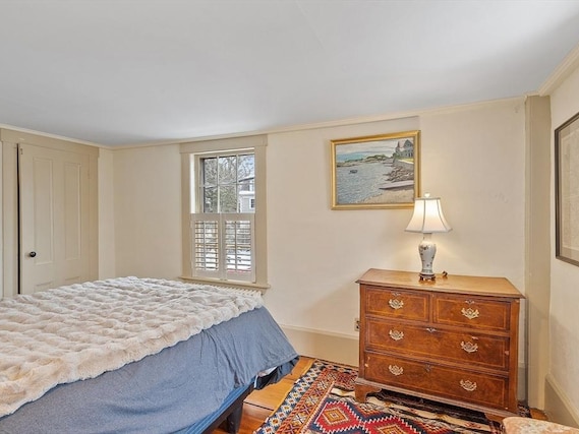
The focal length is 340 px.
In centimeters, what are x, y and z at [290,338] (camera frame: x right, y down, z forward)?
(1, 120, 330)

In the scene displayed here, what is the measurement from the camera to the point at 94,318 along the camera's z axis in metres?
1.84

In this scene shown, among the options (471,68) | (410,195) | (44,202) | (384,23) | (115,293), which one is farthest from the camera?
(44,202)

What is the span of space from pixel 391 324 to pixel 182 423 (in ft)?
4.94

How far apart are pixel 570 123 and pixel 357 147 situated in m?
1.44

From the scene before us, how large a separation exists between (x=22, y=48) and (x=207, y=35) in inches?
37.7

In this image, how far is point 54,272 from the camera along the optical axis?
354cm

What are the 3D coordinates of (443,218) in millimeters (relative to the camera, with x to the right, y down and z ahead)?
(1167, 8, 2604)

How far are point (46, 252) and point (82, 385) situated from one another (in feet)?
9.42

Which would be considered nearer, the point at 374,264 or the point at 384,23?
the point at 384,23

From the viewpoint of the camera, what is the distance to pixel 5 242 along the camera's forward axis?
3.11 metres

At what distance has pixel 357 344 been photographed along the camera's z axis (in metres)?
3.02

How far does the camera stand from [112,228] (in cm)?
419

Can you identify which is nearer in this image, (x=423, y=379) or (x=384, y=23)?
(x=384, y=23)

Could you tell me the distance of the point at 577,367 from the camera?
1910mm

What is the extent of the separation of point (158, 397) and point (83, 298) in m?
1.26

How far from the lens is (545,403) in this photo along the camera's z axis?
2355 millimetres

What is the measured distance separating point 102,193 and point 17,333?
282 cm

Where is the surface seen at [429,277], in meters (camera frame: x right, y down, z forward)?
(1.02, 0.45, 2.49)

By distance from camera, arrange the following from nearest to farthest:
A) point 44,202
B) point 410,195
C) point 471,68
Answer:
point 471,68 < point 410,195 < point 44,202

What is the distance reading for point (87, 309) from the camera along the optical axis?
6.59ft

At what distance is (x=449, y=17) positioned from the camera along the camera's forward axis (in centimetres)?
146
